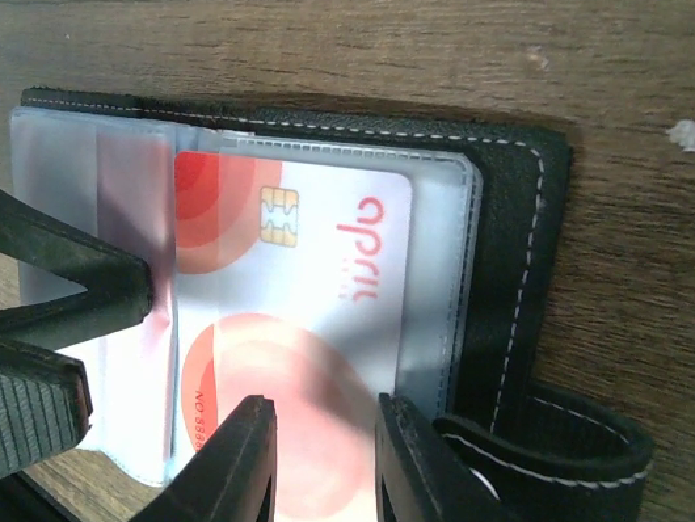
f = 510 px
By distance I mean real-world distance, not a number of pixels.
**How far are the point at x=186, y=148 and the point at x=445, y=374 from each other? Reply in plain English.**
The actual distance between the point at x=186, y=148 and the point at x=445, y=374 is close to 70 millimeters.

**Estimate the camera's range to the point at x=75, y=500. Reply in plain English.**
Looking through the camera, the point at x=75, y=500 is about 186 millimeters away.

**Quick check: how far is the point at x=534, y=209 from the point at x=320, y=283? Reply in plain English.**
Taking depth into account, the point at x=534, y=209 and the point at x=320, y=283 are 39 millimeters apart.

**How far is the point at x=75, y=500 to the point at x=264, y=269? Reply in plain English.**
The vector from the point at x=75, y=500 to the point at x=264, y=269 has a length of 147 millimeters.

